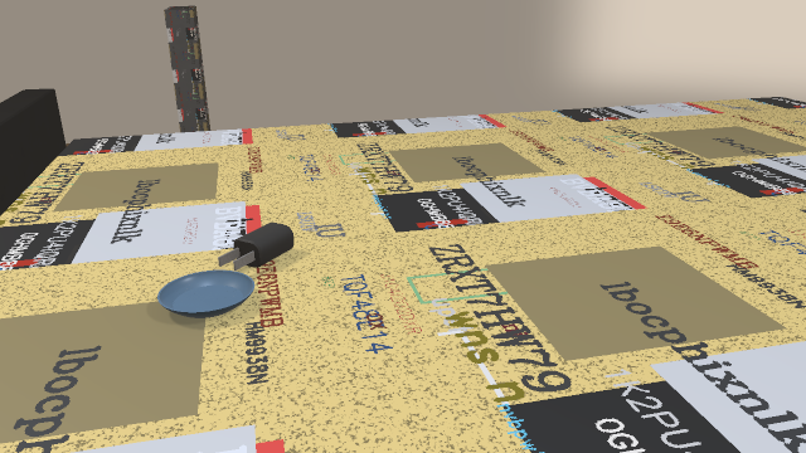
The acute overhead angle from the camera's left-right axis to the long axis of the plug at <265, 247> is 61 deg.
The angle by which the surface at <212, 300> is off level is 0 deg.
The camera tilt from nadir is 69 deg.
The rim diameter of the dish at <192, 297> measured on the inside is 2 inches.
